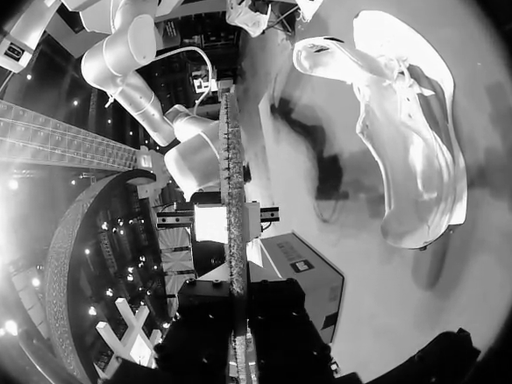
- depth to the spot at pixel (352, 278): 35.4cm.
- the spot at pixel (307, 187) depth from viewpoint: 53.9cm.
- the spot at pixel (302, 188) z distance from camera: 58.7cm.
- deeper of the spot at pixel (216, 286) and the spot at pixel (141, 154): The spot at pixel (141, 154).
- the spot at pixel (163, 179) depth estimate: 610.1cm.
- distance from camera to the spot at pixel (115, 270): 398.1cm.
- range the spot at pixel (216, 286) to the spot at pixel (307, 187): 49.7cm.
